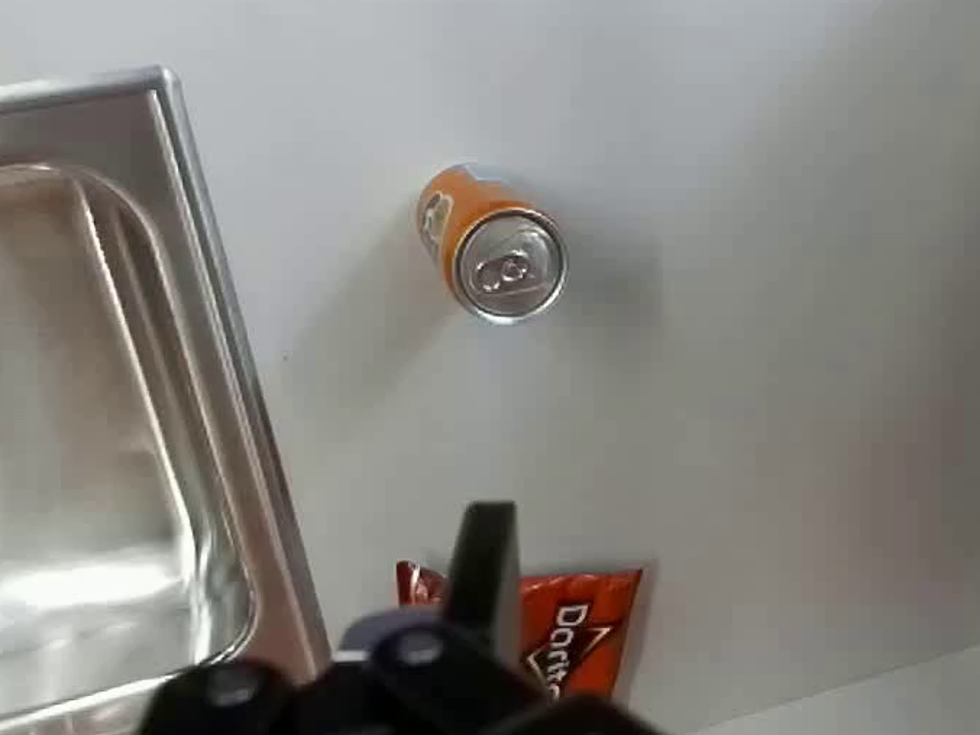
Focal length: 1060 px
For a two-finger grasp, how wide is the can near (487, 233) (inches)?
That'd be about 2.1 in.
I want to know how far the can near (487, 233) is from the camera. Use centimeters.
Roughly 46.5 cm from the viewpoint.
